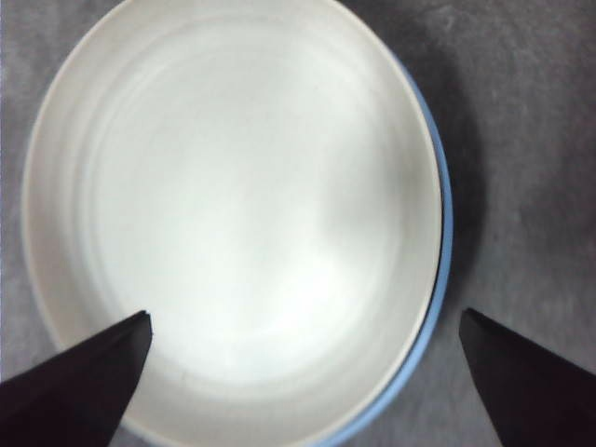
From the viewpoint of this shot, is point 318,426 under 3 inches away? Yes or no?
No
camera to point 37,430 distance pls
In inches, please. A rough figure will do.
3 inches
the depth at point 398,226? In inches, please. A rough figure will do.
7 inches
What distance separates point 438,368 from the camera? In inches, please. A rough figure will do.
7 inches
